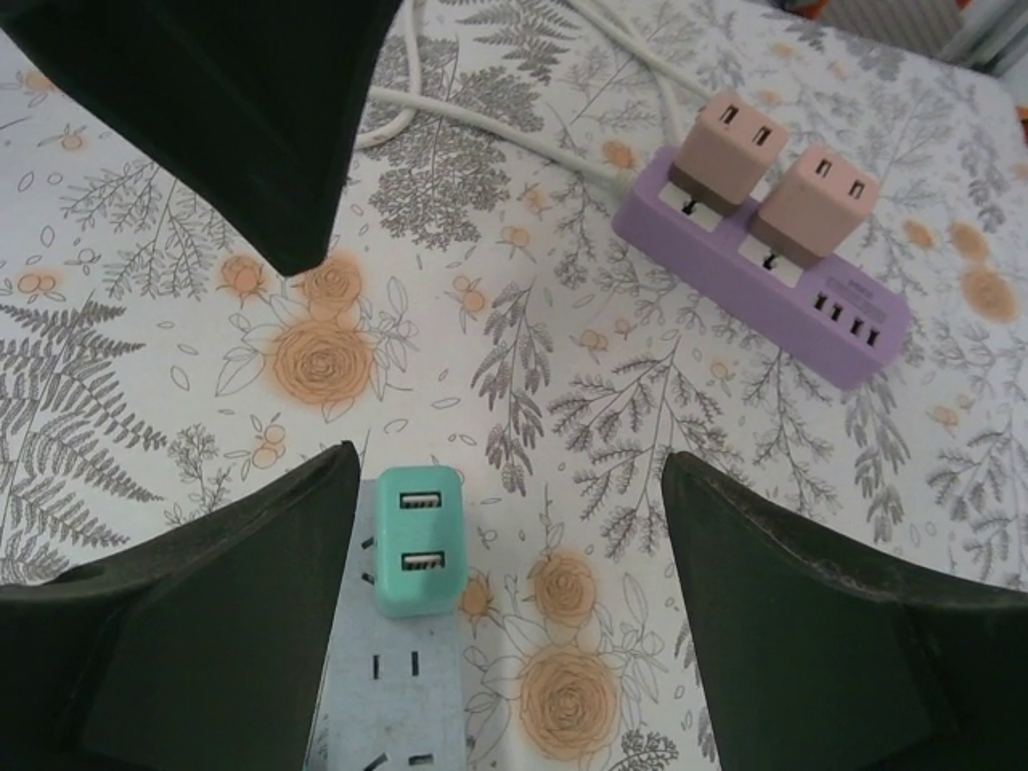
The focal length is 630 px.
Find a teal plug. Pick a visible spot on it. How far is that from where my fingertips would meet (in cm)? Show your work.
Where the fingertips would meet: at (509, 464), depth ~ 14.9 cm
Teal plug: at (412, 545), depth ~ 18.4 cm
Ahead = object depth - fingertip depth = 18.4 - 14.9 = 3.5 cm
Right of the fingertips ~ -2.9 cm
Down from the fingertips ~ 2.8 cm
Total distance = sqrt(ahead**2 + right**2 + down**2) = sqrt(3.5**2 + (-2.9)**2 + 2.8**2) = 5.3 cm
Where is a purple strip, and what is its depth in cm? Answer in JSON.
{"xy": [834, 305], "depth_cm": 32.3}
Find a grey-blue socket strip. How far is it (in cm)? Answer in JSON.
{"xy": [392, 705], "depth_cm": 20.5}
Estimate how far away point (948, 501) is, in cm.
32.2
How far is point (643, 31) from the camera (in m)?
0.431
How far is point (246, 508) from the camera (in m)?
0.103
